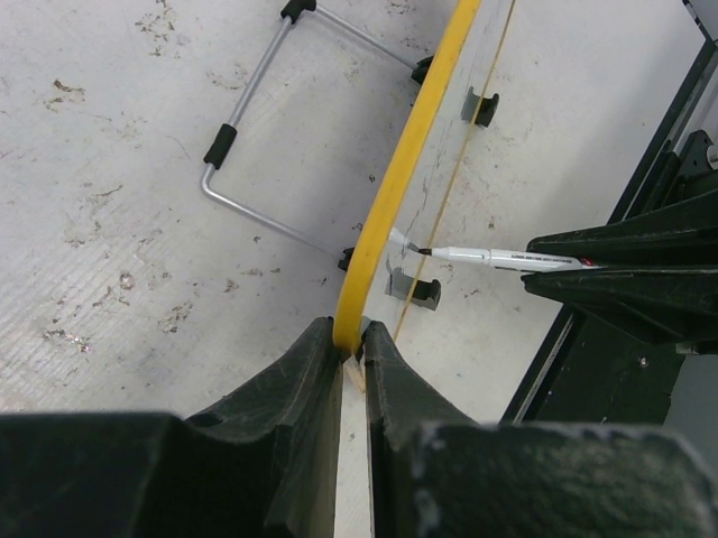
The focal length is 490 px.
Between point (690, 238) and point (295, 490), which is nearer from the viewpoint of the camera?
point (295, 490)

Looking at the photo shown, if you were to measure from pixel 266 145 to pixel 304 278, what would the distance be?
87 mm

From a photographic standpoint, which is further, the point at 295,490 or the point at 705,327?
the point at 705,327

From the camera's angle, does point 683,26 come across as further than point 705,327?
Yes

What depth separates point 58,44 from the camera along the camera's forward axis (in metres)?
0.262

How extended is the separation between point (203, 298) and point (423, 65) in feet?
0.757

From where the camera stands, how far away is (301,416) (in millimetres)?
77

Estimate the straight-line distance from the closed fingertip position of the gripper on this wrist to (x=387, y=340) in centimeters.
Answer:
2.9

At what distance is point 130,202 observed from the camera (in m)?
0.268

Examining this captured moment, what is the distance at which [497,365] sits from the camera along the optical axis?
367 millimetres

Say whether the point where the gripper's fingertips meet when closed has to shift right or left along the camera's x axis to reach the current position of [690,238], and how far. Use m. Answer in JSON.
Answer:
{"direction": "right", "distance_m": 0.150}

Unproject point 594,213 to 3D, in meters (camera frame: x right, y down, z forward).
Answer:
(0.216, -0.051, 0.440)

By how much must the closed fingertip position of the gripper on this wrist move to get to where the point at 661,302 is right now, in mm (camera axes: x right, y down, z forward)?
(136, -4, 61)

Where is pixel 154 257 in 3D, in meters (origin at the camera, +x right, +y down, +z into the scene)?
(-0.113, -0.006, 0.270)

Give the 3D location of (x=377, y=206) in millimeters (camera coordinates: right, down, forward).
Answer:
(5, -15, 117)

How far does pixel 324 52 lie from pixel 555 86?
9.01 inches

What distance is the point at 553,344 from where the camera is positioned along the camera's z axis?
1.311 feet

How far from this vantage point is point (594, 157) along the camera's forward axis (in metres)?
0.450

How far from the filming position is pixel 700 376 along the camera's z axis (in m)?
0.477

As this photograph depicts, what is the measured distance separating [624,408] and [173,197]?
404 millimetres

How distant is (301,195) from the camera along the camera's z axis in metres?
0.312

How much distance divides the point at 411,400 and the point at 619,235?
0.607 feet

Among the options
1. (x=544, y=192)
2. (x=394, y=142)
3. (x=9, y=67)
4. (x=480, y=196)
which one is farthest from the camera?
(x=544, y=192)

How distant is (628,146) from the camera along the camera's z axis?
1.564ft

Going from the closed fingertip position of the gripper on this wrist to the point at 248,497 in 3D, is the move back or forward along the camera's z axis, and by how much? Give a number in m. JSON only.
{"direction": "back", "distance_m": 0.098}

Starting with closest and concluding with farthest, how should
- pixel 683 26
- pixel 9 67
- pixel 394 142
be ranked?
pixel 9 67 → pixel 394 142 → pixel 683 26

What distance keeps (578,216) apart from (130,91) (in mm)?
364
